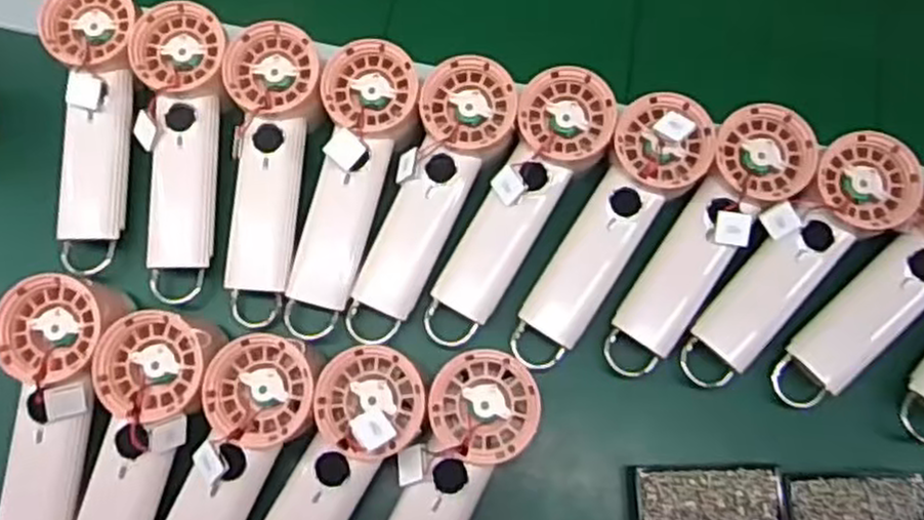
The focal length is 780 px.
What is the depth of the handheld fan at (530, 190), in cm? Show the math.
Opposite edges: (587, 70), (460, 348)
Real span: about 19.7 cm
Span in pixels = sqrt((587 - 460)^2 + (348 - 70)^2) = 306 px
Depth = focal length * real span / span in pixels = 780 * 19.7 / 306 = 50.2 cm
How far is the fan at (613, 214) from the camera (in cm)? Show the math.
Opposite edges: (688, 97), (545, 371)
Real span: about 19.9 cm
Span in pixels = sqrt((688 - 545)^2 + (371 - 97)^2) = 309 px
Depth = focal length * real span / span in pixels = 780 * 19.9 / 309 = 50.2 cm
